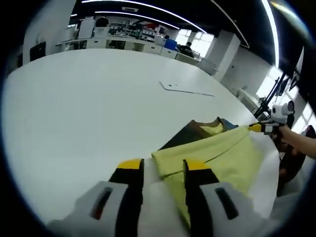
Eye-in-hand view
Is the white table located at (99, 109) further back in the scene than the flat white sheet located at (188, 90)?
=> no
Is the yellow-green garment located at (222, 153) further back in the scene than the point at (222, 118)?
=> no
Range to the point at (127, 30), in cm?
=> 382.7 cm
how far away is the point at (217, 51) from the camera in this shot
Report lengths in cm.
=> 331.6 cm
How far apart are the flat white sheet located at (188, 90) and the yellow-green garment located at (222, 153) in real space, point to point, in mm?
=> 268 mm
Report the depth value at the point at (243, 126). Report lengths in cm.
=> 30.0 cm
